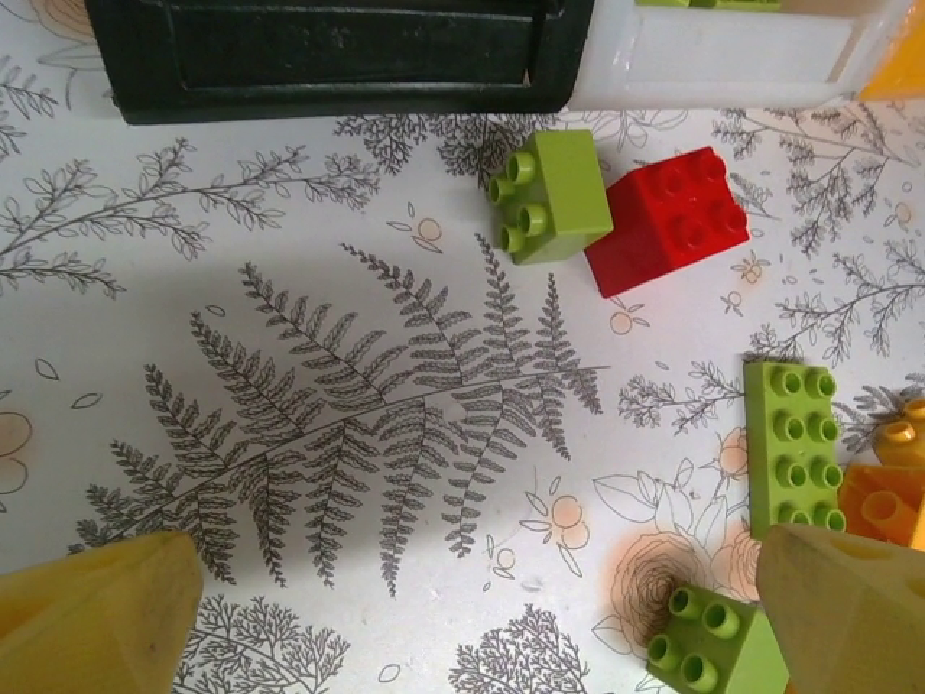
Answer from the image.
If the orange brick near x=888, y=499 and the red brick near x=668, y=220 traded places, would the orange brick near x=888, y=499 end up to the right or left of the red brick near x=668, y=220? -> Left
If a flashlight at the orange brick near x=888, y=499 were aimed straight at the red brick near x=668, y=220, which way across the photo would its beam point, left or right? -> Left
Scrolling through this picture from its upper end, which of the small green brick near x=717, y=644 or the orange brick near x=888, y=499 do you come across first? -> The orange brick
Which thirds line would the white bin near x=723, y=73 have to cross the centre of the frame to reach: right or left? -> Left
